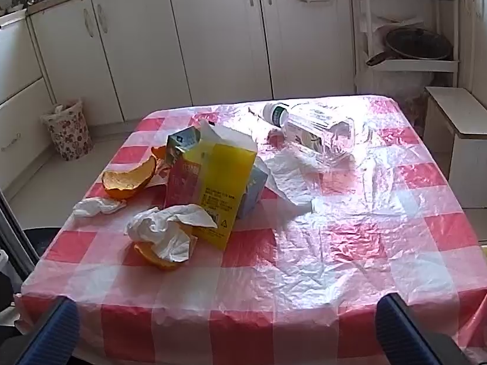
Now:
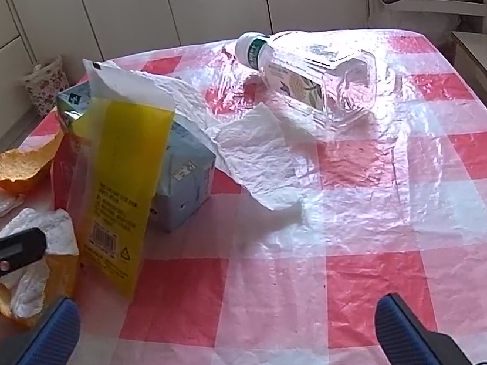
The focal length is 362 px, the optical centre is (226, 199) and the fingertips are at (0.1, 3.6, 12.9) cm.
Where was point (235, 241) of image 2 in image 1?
[278, 220]
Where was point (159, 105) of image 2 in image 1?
[247, 148]
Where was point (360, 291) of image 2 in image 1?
[346, 239]
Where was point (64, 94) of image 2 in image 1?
[171, 134]
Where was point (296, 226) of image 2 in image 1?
[310, 213]
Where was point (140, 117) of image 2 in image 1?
[235, 153]
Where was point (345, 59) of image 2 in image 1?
[336, 122]
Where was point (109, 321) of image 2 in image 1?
[212, 260]
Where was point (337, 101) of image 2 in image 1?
[330, 147]
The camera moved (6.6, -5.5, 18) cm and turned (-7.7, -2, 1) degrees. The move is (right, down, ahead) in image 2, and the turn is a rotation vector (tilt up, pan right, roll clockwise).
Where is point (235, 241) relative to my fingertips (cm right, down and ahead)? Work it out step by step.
In image 1: (278, 220)
Lens distortion: small
Corrected for the turn = (278, 220) rotated by (7.7, 2, -1) degrees = (291, 170)
Disparity in y = 170 - 241 = -71 px
Pixels from centre = 170 - 199 = -29 px
Depth = (focal length × move down - pixels from centre × move ahead) / disparity = (362 × (-5.5) - (-29) × 18) / (-71) = (-1991 - (-522)) / (-71) = -1469 / (-71) = 20.7 cm
Right of the camera = (x - centre x) × depth / focal length = (235 - 226) × 20.7 / 362 = 0.5 cm
Down from the camera = (y - centre y) × depth / focal length = (241 - 199) × 20.7 / 362 = 2.4 cm
From the fingertips = (right, down, depth) - fingertips = (0.5, 2.4, 20.7) - (0.1, 3.6, 12.9) = (0.4, -1.2, 7.8) cm
Is that point where the fingertips would close? no
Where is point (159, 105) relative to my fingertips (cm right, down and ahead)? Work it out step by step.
In image 1: (247, 148)
Lens distortion: small
Corrected for the turn = (247, 148) rotated by (7.7, 2, -1) degrees = (259, 96)
Disparity in x = 259 - 159 = 100 px
Pixels from centre = 259 - 226 = 33 px
Depth = (focal length × move right - pixels from centre × move ahead) / disparity = (362 × 6.6 - 33 × 18) / 100 = (2389.2 - 594) / 100 = 1795.2 / 100 = 18.0 cm
Right of the camera ≈ -3.5 cm
Down from the camera ≈ -4.8 cm
From the fingertips = (right, down, depth) - fingertips = (-3.5, -4.8, 18.0) - (0.1, 3.6, 12.9) = (-3.6, -8.4, 5.1) cm
Is that point where the fingertips would close? no
